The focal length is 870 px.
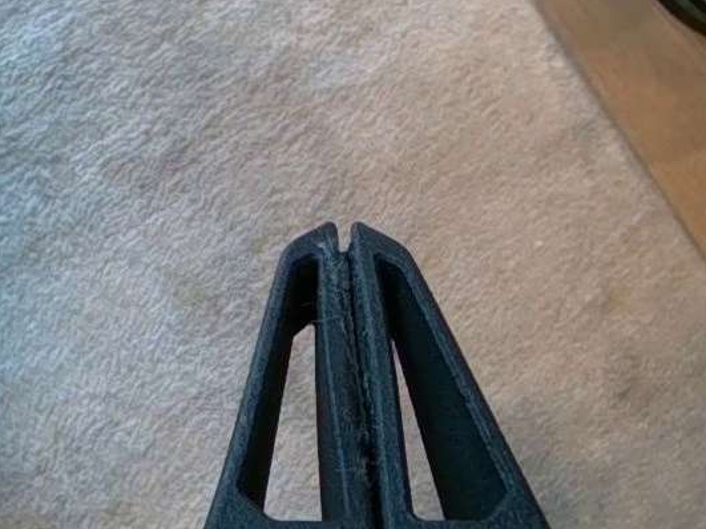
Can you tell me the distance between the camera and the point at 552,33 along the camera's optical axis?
73.0 cm

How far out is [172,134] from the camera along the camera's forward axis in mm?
683

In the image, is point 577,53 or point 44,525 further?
point 577,53

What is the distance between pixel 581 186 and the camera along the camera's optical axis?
71.2 cm

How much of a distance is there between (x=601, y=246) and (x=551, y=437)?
0.156 m

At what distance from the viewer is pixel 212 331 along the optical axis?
66.4 cm

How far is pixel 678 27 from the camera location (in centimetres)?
74.6

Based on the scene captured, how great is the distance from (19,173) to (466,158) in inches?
13.92

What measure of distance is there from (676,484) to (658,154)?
10.24 inches

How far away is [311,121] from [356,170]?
0.053 m

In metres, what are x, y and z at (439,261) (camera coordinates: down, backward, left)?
(-0.001, -0.685, -0.065)

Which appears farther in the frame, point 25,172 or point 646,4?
point 646,4

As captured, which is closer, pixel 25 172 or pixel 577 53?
pixel 25 172

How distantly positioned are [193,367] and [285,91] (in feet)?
0.760

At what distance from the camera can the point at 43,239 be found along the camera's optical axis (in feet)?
2.162

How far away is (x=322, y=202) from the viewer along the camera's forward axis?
68.7cm

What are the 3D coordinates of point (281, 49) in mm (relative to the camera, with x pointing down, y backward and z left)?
(-171, -703, 59)

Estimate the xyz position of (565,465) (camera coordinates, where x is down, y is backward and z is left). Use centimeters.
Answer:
(15.6, -67.7, -16.2)

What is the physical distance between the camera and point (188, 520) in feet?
2.109

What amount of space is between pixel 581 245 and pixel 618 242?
3.0cm

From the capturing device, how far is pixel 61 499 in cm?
63.3
